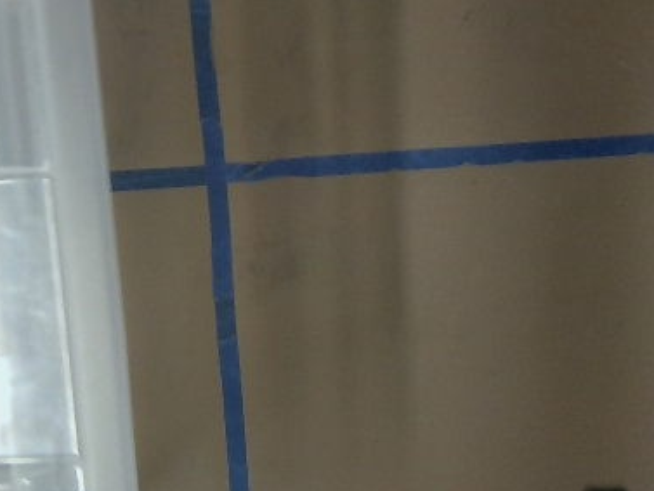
Operator: Depth to point x=144, y=118, please. [cm] Just the number.
Robot: 37.8
Operator: What is the distance between the camera and point x=287, y=418, in cm? Just the number.
Robot: 42.0
Operator: the depth at point x=207, y=451, in cm? Just the number.
Robot: 41.8
Operator: Need depth of point x=261, y=170 from the camera. [cm] Just the number.
Robot: 39.0
